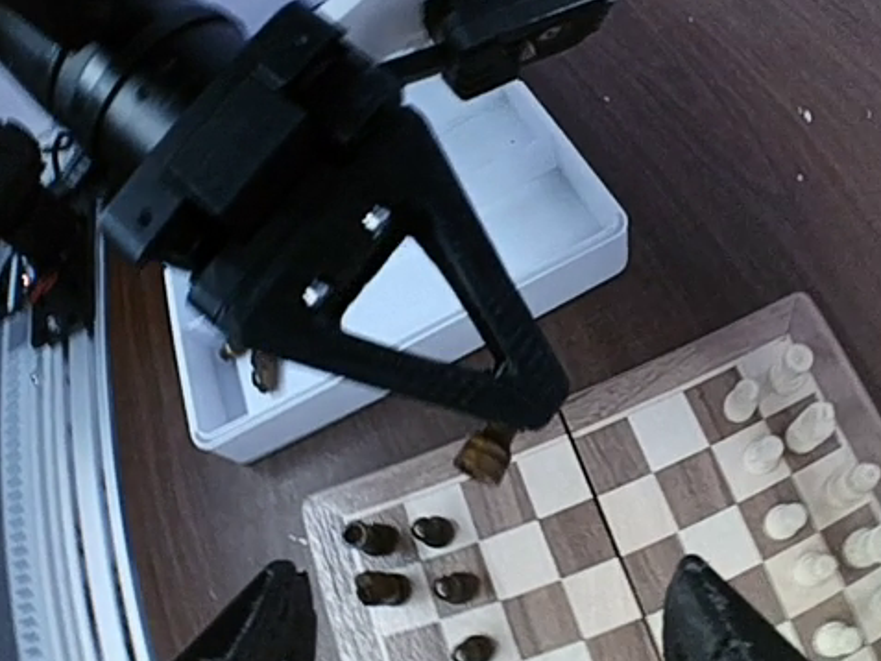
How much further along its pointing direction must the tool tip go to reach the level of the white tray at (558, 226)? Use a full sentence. In the gripper's forward direction, the gap from the tips to the white tray measures 29.0 cm.
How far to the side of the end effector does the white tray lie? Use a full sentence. The lateral shift required before the jaws line up with the white tray is 4.8 cm to the right.
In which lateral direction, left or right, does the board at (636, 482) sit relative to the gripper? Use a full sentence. With the gripper as reference, the board at (636, 482) sits to the right.
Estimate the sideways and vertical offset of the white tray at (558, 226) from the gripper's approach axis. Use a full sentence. The alignment correction needed for the white tray at (558, 226) in the tool frame is 4.8 cm to the right and 4.6 cm down.
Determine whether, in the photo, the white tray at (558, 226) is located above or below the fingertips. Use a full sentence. In the photo, the white tray at (558, 226) is above the fingertips.
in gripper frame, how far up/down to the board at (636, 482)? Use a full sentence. The up/down move of the end effector in its own frame that lines it up with the board at (636, 482) is 11.7 cm down.
